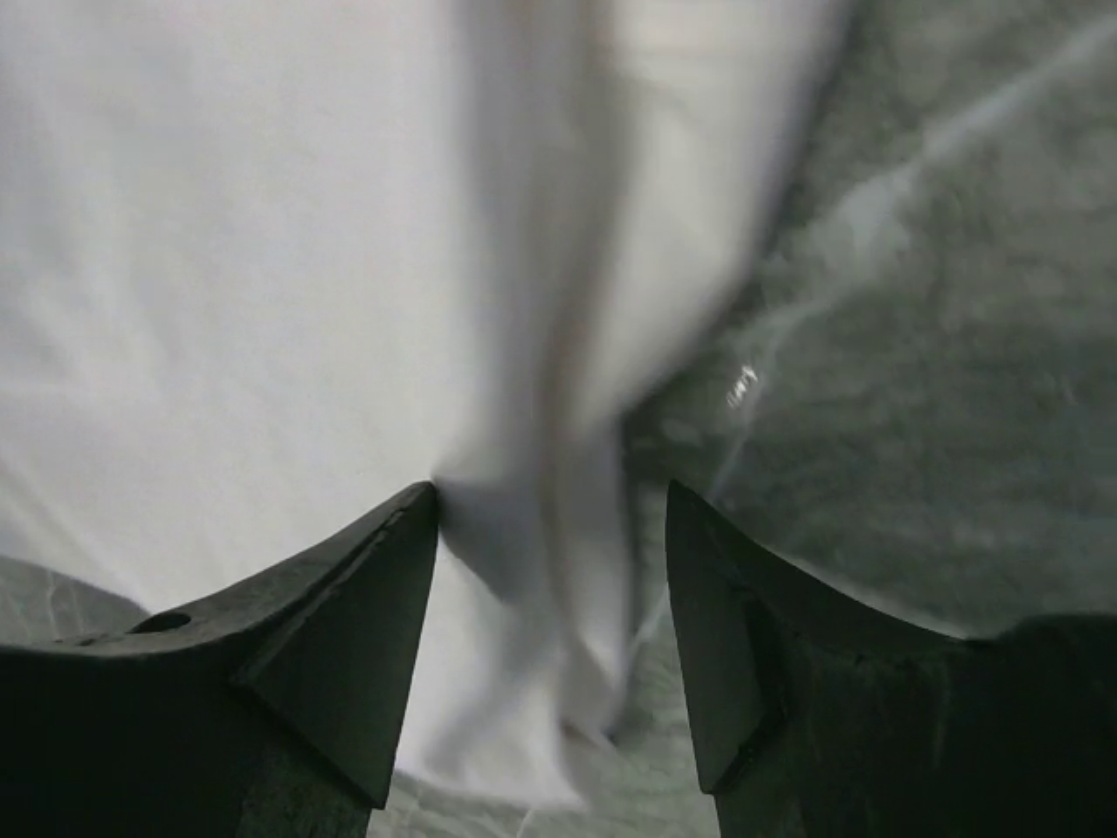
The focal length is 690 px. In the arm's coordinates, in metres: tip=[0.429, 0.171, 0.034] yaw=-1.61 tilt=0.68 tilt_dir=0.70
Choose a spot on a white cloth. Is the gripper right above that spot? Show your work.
White cloth: pixel (339, 252)
Spot straight below the gripper: (573, 479)
Offset right in the image ≈ -0.061 m
Offset up in the image ≈ 0.049 m
Image right, in the arm's axes = (cos(yaw), sin(yaw)) = (cos(-1.61), sin(-1.61)) = (-0.039, -0.999)
Image up, in the arm's axes = (-sin(yaw), cos(yaw)) = (0.999, -0.039)
Move = offset right * image right + offset up * image up = -0.061 * (-0.039, -0.999) + 0.049 * (0.999, -0.039) = (0.051, 0.059) m
Goal = tip + move = (0.429, 0.171) + (0.051, 0.059) = (0.480, 0.230) m
Distance to move = sqrt(0.051^2 + 0.059^2) = 0.078 m
Lined up (within 0.02 m)? 0.078 >= 0.02, so no
